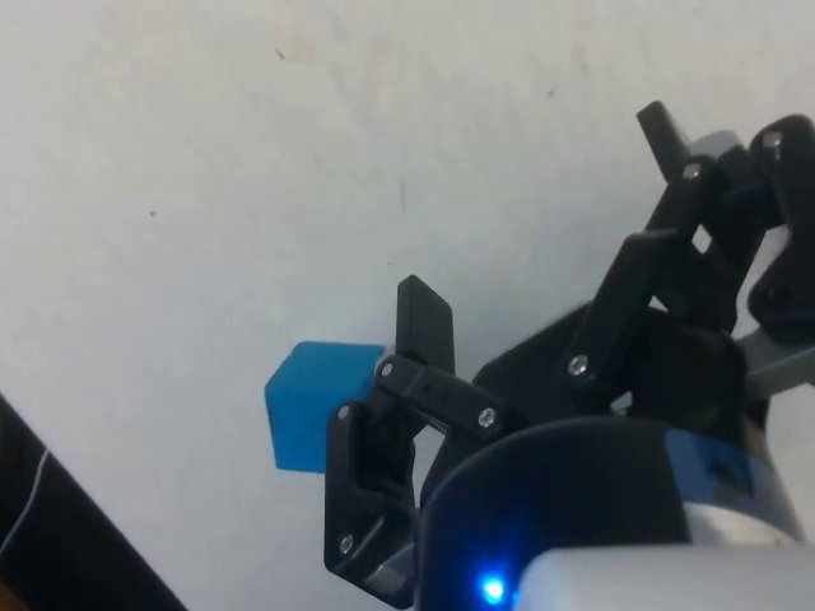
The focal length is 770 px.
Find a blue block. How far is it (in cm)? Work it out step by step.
Location: (321, 374)
Edges: (276, 461), (343, 343)
Span in the image = sqrt((343 - 276)^2 + (461 - 343)^2) = 136 px
Physical span ≈ 6.9 cm
Distance from the camera = focal length * physical span / span in the image = 770 * 6.9 / 136 = 39.1 cm
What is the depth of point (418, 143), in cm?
35.7
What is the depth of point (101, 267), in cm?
43.2
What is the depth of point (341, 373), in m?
0.383
